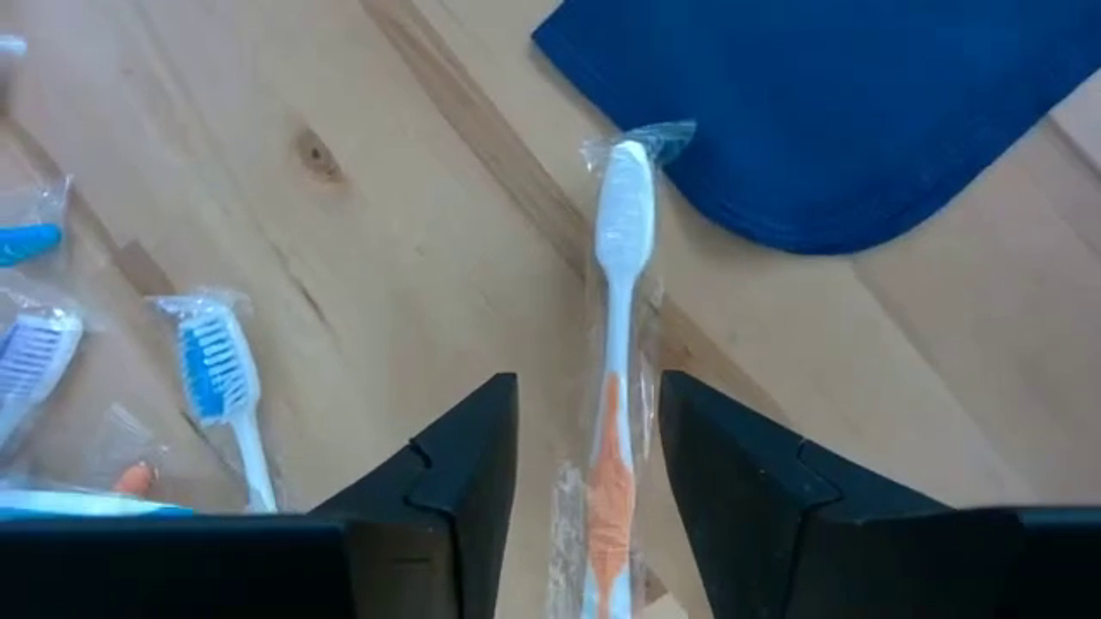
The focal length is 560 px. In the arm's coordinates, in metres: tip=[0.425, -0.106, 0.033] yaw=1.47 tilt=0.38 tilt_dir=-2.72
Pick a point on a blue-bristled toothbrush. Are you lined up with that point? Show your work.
Blue-bristled toothbrush: pixel (217, 372)
Where the gripper would land: (614, 374)
Gap right in the picture ~ -0.105 m
Gap up in the picture ~ -0.001 m
Picture right, in the arm's axes = (cos(yaw), sin(yaw)) = (cos(1.47), sin(1.47)) = (0.101, 0.995)
Picture up, in the arm's axes = (-sin(yaw), cos(yaw)) = (-0.995, 0.101)
Move = gap right * picture right + gap up * picture up = -0.105 * (0.101, 0.995) + (-0.001) * (-0.995, 0.101) = (-0.010, -0.105) m
New position = tip + move = (0.425, -0.106) + (-0.010, -0.105) = (0.415, -0.211) m
Length of the move = sqrt((-0.010)**2 + (-0.105)**2) = 0.105 m
Lined up (within 0.02 m)? 0.105 >= 0.02, so no
